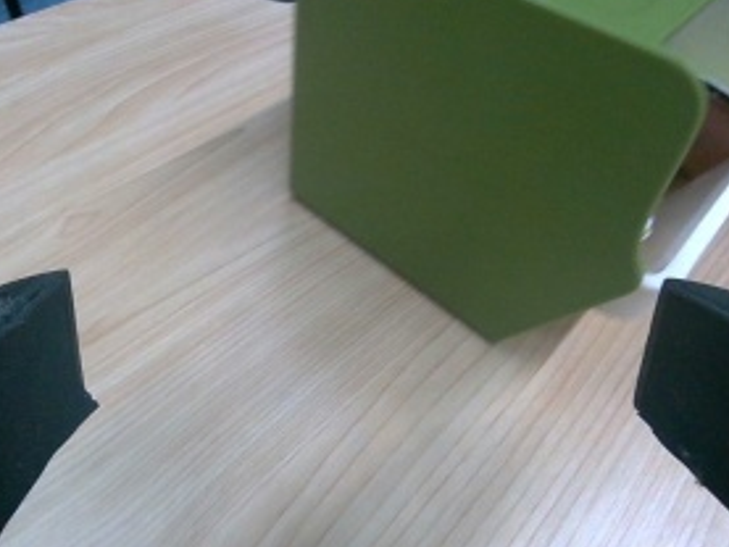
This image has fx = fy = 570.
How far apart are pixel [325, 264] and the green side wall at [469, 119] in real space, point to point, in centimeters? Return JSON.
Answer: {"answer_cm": 9.6}
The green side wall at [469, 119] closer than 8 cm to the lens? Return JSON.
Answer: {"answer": false}
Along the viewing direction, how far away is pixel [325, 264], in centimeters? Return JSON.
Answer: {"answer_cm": 25.5}
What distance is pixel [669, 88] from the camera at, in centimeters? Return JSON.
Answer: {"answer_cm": 14.6}
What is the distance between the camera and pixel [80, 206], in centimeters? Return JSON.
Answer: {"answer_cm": 25.9}
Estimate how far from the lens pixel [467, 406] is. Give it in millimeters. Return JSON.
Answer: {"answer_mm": 219}
